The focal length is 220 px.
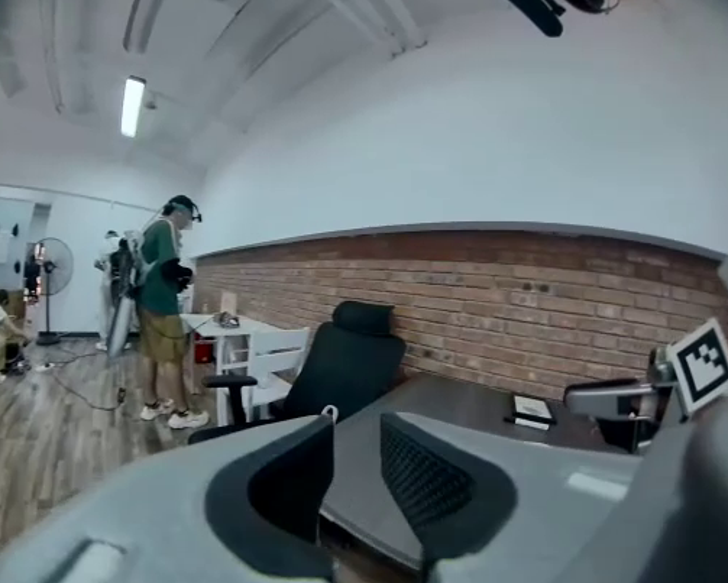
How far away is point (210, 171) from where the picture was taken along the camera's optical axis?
315.2cm

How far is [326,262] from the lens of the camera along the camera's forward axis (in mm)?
1428

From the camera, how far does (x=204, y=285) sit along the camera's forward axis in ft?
9.36

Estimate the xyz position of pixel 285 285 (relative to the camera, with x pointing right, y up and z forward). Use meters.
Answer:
(-0.609, 0.051, 1.650)

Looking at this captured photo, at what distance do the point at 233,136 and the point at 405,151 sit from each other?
2943 mm

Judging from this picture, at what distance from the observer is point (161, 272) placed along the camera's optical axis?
1.05m

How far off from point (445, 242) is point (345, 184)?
66.9cm

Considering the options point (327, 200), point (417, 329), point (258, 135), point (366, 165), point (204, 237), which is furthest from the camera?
point (204, 237)

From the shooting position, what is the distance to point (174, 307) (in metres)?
1.14

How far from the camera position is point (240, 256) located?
2.18 m

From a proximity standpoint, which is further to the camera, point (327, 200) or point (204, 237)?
point (204, 237)

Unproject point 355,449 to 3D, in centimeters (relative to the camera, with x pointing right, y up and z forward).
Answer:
(-1.7, -32.4, 38.4)

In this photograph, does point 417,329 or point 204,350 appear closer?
point 417,329

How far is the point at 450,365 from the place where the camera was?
91.7 centimetres

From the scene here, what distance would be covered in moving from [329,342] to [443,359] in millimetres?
565

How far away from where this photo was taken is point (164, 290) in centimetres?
107.7

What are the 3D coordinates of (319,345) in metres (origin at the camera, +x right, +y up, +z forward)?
(-0.234, -0.277, 1.098)

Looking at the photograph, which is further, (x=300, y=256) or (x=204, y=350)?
(x=204, y=350)

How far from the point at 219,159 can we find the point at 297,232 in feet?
9.87

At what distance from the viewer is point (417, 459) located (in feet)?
0.25

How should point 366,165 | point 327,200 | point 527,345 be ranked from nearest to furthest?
1. point 527,345
2. point 366,165
3. point 327,200

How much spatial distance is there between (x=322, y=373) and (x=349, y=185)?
1.03 metres

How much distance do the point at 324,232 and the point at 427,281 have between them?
66.5 centimetres
